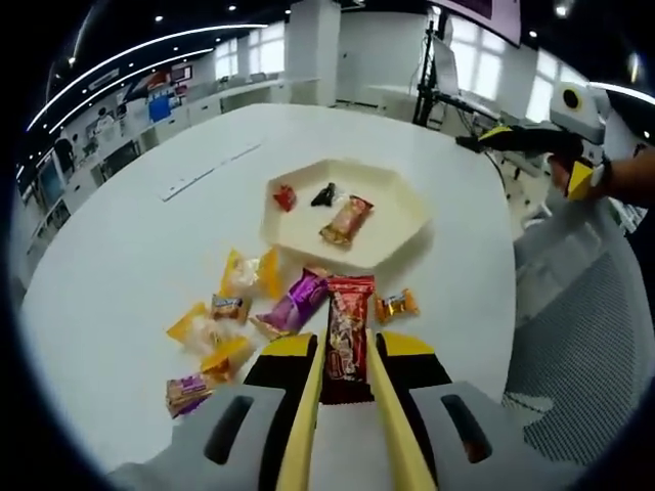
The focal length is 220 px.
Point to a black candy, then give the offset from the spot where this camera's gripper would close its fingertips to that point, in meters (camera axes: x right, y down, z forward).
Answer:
(324, 193), offset (-0.024, -0.118, 0.174)

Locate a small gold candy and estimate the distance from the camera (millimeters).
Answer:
(395,304), 190 millimeters

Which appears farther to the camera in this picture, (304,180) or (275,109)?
(275,109)

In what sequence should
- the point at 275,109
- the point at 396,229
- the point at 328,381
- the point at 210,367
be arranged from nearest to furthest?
the point at 328,381, the point at 210,367, the point at 396,229, the point at 275,109

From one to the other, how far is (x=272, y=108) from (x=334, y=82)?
12.769ft

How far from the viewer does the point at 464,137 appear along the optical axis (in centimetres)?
56.3

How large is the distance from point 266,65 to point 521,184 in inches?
215.96

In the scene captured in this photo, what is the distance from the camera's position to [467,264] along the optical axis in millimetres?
239

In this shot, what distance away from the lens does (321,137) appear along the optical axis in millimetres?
508

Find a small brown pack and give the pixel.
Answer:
(187, 392)

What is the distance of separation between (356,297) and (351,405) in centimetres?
9.1

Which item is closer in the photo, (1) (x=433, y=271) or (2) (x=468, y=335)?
(2) (x=468, y=335)

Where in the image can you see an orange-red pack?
(346, 220)

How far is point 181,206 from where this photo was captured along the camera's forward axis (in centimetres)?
29.8

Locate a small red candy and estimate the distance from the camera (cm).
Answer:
(285, 196), 27.9 cm

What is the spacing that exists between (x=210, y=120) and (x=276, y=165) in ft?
2.502

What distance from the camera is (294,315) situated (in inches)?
6.84

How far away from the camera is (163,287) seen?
190 mm

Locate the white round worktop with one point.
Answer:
(123, 266)

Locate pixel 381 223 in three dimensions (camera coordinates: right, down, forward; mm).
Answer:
(49, -24, 277)

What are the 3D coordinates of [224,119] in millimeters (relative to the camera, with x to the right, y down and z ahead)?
(-529, -547, 741)

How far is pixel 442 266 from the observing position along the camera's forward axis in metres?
0.236

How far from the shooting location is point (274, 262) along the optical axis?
0.657ft
